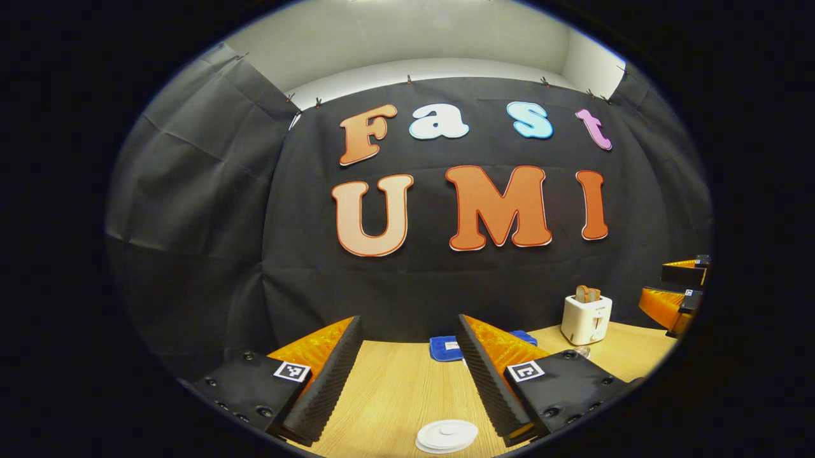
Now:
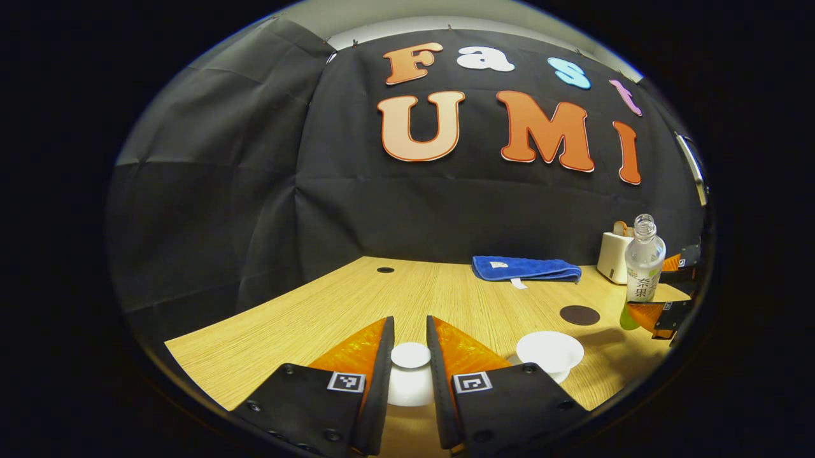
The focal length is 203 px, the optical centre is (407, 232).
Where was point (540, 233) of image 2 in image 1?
[496, 312]
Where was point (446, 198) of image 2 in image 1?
[399, 289]
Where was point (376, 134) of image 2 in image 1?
[332, 224]
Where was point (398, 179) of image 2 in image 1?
[355, 272]
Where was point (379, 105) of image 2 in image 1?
[333, 192]
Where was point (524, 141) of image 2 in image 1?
[474, 227]
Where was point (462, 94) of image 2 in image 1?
[411, 178]
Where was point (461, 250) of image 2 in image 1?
[418, 334]
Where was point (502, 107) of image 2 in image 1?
[451, 189]
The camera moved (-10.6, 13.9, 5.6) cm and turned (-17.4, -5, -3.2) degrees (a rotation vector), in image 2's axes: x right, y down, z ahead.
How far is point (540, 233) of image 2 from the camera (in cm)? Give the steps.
In image 1: (496, 312)
Lens distortion: too large to triangulate
Depth by eye ≈ 59.1 cm
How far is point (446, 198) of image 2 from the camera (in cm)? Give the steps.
In image 1: (399, 289)
Lens distortion: too large to triangulate
Depth by eye ≈ 66.8 cm
